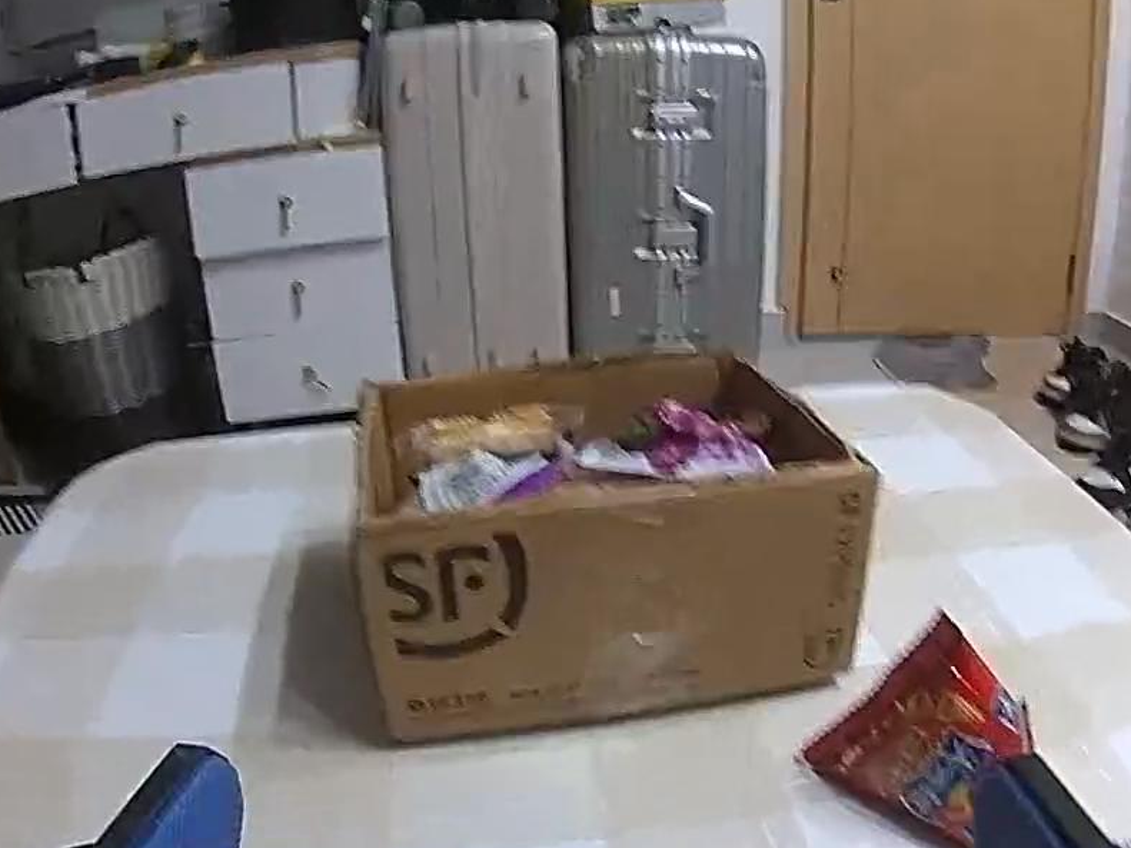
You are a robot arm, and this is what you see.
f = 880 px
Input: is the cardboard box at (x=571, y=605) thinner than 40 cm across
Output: Yes.
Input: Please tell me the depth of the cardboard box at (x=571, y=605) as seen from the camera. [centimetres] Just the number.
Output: 38.1
